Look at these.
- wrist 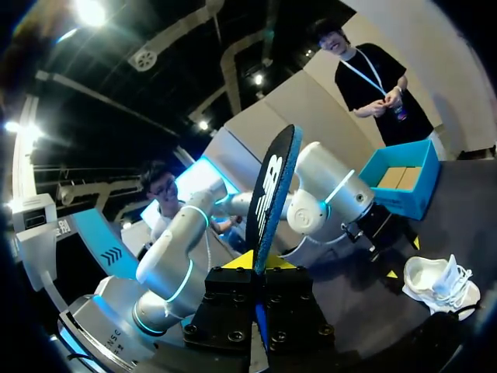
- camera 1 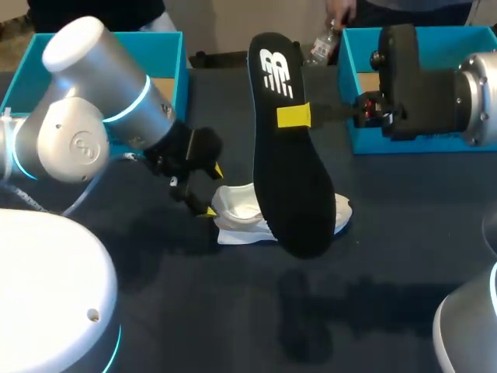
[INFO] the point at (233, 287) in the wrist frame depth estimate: 0.07 metres
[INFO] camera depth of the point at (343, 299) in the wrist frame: 0.42 metres
